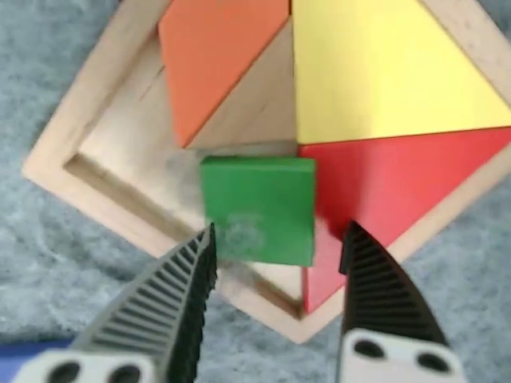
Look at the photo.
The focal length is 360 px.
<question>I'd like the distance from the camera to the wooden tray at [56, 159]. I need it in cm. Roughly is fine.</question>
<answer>11 cm</answer>
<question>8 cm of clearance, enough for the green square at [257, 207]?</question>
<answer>Yes</answer>
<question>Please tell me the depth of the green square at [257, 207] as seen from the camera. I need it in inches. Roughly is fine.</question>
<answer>5 in</answer>
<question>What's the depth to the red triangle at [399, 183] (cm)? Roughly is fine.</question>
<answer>12 cm</answer>
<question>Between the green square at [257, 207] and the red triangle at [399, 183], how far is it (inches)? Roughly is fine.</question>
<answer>2 in</answer>
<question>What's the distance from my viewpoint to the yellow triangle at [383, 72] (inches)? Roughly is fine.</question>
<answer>4 in</answer>
